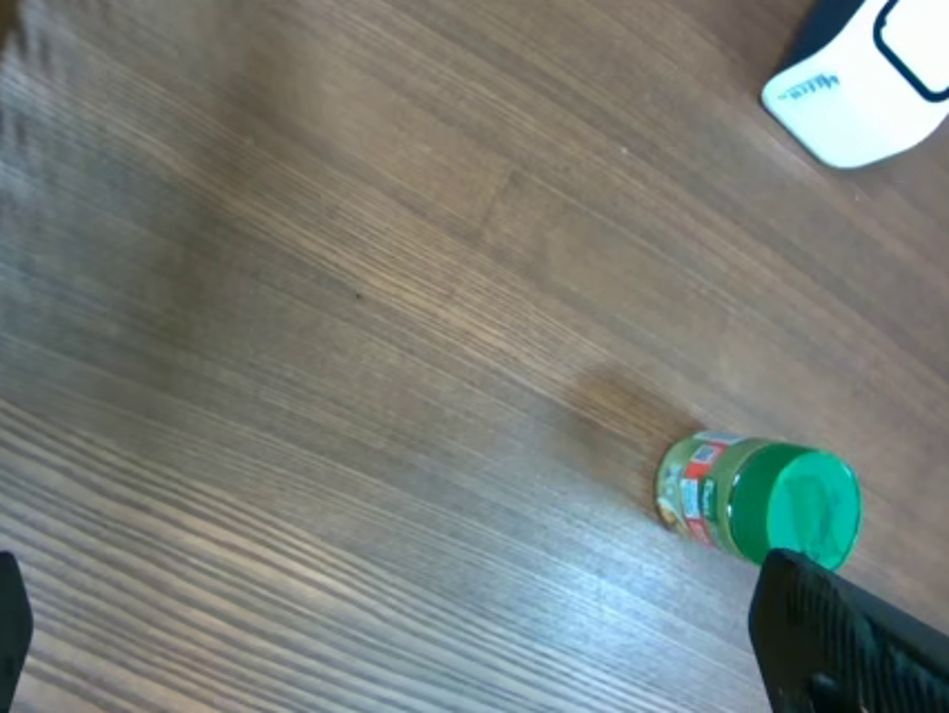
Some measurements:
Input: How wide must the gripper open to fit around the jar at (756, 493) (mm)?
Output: Roughly 60 millimetres.
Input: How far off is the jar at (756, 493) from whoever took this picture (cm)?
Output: Somewhere near 35.4 centimetres.
